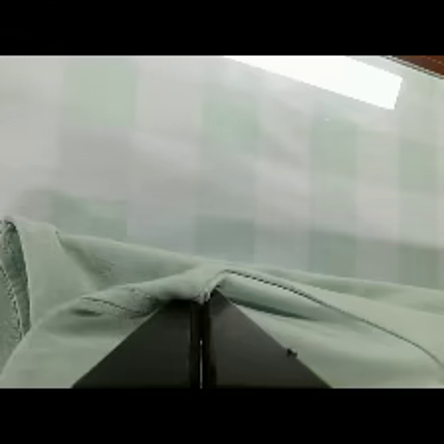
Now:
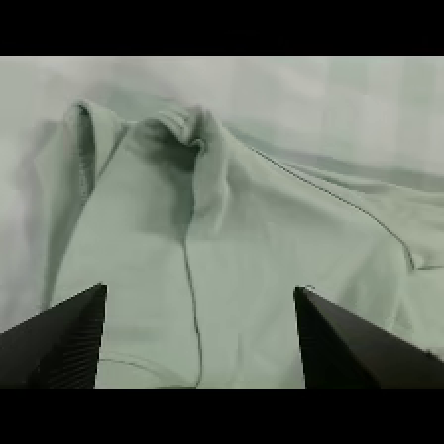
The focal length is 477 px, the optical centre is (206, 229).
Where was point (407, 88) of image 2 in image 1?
[411, 173]
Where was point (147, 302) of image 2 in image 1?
out of view
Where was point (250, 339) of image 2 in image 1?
out of view
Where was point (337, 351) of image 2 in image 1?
on the gripper
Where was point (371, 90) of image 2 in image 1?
[370, 178]
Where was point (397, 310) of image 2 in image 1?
out of view
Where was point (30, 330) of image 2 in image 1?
on the gripper
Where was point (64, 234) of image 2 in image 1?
out of view
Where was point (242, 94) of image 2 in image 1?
[217, 190]
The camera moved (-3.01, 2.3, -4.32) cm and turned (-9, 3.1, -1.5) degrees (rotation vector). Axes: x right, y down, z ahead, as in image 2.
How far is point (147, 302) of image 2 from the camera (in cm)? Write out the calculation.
Same point in image 1: out of view, so can't triangulate
Depth ≈ 27.7 cm
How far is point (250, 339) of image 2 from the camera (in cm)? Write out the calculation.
Same point in image 1: out of view, so can't triangulate
Depth ≈ 31.5 cm
